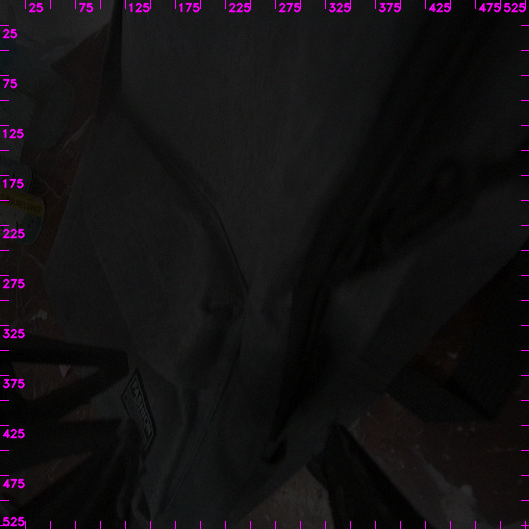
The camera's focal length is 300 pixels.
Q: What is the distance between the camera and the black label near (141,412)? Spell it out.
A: Twenty centimetres.
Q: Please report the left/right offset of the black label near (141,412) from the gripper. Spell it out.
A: Six centimetres left.
